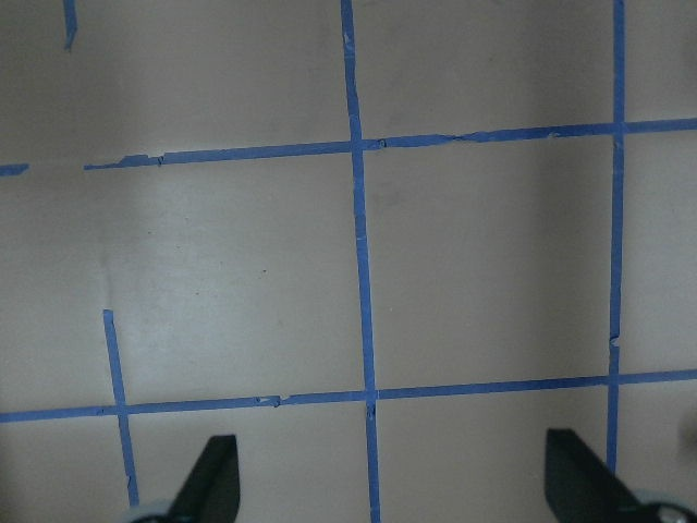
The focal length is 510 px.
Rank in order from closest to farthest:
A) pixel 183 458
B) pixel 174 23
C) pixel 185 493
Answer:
pixel 185 493 → pixel 174 23 → pixel 183 458

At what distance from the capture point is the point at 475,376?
495 mm

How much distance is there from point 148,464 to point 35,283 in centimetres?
20.9

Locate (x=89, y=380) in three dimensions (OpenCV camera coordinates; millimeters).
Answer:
(-256, 117, 496)

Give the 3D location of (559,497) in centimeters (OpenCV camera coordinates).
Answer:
(5.6, 6.3, 13.5)

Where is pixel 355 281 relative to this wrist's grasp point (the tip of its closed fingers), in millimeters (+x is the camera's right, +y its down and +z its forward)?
(-7, -39, 320)

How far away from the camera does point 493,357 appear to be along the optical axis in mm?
491

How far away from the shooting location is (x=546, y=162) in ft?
1.515

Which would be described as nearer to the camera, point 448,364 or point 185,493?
point 185,493

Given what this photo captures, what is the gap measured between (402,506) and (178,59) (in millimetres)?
480

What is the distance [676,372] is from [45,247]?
0.618m

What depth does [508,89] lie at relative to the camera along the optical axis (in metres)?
0.452

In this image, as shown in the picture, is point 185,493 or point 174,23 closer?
point 185,493

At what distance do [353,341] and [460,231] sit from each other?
0.478 feet

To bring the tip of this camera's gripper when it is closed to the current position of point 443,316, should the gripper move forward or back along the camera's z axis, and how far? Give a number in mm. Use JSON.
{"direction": "forward", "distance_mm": 325}

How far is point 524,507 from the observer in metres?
0.516

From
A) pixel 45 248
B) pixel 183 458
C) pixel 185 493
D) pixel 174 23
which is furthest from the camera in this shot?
pixel 183 458

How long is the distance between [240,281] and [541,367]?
0.303 m

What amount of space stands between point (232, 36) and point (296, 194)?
14.8 centimetres

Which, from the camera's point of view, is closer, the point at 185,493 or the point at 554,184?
the point at 185,493

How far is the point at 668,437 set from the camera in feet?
1.651

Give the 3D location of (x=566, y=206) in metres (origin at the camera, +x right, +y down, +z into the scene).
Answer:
(0.200, -0.051, 0.468)

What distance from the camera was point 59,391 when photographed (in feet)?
1.632

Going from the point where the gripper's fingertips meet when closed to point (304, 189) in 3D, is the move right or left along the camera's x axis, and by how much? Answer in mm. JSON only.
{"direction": "left", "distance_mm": 54}

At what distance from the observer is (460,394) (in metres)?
0.497

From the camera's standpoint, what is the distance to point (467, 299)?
482 millimetres

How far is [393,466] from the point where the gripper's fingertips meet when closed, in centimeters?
38.1
